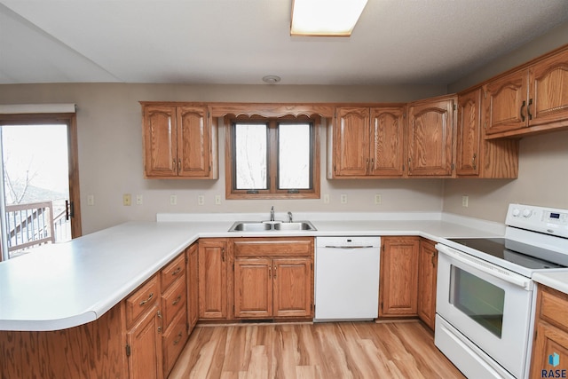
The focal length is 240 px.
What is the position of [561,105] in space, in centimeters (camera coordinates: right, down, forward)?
(163, -50, 143)

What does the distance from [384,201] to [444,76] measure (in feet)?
4.69

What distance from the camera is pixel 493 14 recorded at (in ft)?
5.08

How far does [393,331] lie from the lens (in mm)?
2201

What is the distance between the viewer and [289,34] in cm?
174

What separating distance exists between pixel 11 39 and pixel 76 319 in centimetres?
252

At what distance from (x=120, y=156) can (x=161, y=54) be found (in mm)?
1274

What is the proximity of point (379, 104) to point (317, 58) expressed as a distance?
81 centimetres

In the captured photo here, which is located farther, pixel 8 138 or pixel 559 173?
pixel 8 138

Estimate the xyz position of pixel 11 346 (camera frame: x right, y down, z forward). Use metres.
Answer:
(-1.23, 0.71, 1.10)

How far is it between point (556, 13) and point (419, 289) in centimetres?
223

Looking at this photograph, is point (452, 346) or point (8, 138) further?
point (8, 138)

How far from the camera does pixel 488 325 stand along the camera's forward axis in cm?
156

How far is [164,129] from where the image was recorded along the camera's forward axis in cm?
239

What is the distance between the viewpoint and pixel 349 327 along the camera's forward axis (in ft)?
7.45

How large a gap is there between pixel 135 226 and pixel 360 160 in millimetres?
2375

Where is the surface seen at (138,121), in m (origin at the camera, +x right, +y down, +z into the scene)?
(-1.61, -0.75, 2.69)

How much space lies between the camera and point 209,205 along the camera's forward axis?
9.07 feet

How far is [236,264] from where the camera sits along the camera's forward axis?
2236mm

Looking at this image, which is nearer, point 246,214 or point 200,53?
point 200,53

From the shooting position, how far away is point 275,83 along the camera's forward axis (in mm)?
2672
